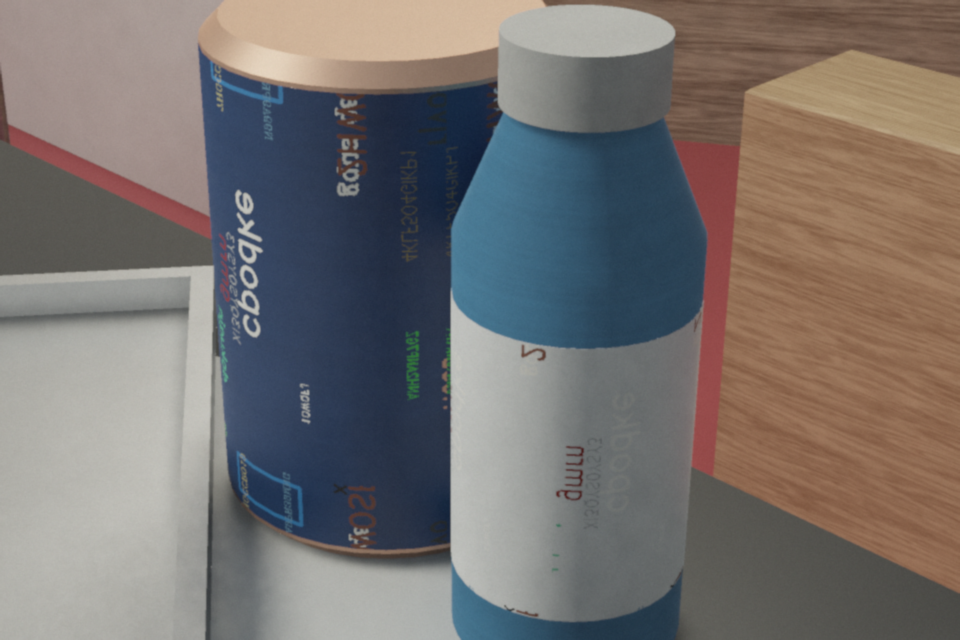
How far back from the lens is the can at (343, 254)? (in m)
0.321

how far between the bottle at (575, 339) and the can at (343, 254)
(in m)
0.057

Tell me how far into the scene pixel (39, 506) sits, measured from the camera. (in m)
0.369

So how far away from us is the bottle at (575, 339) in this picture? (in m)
0.287

